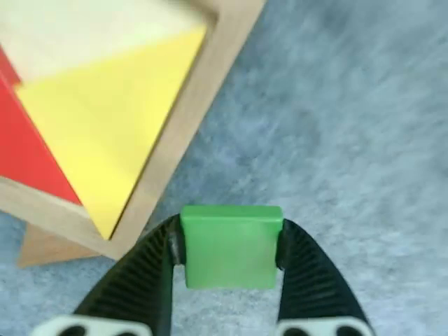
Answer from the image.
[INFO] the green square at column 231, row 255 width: 3 cm.
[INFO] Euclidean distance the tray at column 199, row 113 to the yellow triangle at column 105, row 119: 3 cm.
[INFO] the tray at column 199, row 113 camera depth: 11 cm.
